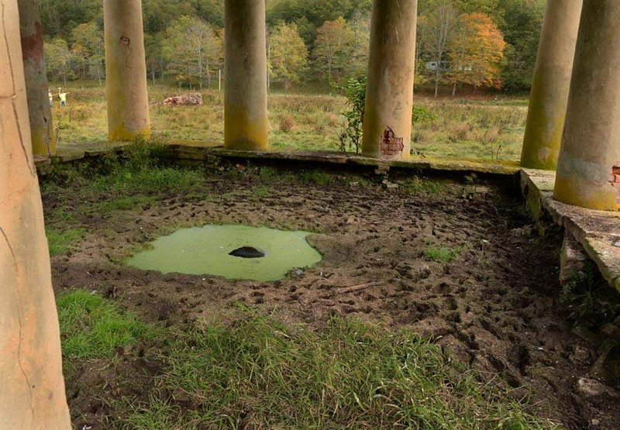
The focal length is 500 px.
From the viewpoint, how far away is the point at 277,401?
2.89 meters

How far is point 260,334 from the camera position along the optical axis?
355cm

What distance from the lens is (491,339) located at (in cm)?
360

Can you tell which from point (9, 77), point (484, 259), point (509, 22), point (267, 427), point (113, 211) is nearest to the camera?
point (9, 77)

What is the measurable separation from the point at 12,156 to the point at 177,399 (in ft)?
6.23

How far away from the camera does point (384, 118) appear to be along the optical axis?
27.9ft

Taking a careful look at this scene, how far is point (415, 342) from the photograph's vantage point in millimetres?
3545

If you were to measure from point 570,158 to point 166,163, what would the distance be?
727 cm

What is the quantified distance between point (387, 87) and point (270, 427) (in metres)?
6.74

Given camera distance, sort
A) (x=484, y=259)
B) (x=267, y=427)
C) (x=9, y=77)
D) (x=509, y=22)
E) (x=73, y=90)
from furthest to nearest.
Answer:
(x=509, y=22) > (x=73, y=90) > (x=484, y=259) > (x=267, y=427) > (x=9, y=77)

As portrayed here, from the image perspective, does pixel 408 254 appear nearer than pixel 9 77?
No

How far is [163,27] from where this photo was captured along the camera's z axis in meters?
59.6

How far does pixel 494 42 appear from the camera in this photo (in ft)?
125

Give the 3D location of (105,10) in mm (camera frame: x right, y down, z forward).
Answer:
(-4063, -4071, 9914)

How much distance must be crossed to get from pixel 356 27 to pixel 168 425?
45550mm

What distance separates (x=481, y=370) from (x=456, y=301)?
41.1 inches

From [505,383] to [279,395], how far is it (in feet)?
4.59

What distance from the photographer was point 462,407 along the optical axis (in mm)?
2850

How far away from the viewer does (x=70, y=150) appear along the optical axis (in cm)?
908

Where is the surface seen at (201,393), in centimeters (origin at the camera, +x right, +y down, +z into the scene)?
(-65, 106, 297)

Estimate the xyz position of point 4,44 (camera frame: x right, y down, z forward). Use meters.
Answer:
(-0.91, -0.51, 1.49)

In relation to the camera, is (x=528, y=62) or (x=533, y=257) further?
(x=528, y=62)
